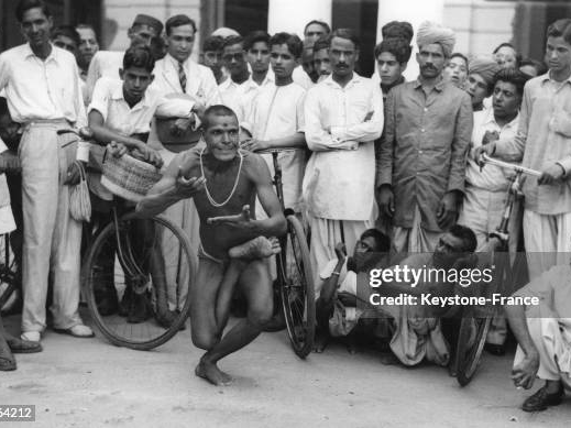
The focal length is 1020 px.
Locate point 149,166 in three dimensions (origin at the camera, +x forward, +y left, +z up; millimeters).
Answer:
(6478, 865, 300)

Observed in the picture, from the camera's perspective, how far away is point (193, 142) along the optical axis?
279 inches

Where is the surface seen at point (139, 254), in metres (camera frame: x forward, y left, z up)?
(7.08, 1.01, -0.28)

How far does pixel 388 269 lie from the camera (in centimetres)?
657

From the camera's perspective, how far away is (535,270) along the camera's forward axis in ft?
21.5

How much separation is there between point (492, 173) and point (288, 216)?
141 cm

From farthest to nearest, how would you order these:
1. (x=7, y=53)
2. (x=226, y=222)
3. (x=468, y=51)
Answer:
1. (x=468, y=51)
2. (x=7, y=53)
3. (x=226, y=222)

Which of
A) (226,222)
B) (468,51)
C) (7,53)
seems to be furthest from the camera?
(468,51)

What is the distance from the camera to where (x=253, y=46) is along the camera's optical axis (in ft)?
26.1

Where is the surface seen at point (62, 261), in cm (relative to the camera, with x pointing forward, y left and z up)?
(697, 152, -32)

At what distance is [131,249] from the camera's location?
7015mm

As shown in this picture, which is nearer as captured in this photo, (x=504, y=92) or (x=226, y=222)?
(x=226, y=222)

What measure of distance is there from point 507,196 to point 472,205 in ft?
0.79

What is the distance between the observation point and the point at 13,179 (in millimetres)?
7008

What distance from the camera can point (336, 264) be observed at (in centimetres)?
660

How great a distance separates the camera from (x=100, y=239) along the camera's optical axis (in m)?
6.84

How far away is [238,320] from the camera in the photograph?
291 inches

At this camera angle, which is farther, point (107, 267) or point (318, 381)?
point (107, 267)

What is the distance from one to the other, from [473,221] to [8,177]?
10.4 feet

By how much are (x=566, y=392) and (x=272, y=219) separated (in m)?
1.99

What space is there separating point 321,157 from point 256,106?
809 mm

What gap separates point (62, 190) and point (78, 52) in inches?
95.2
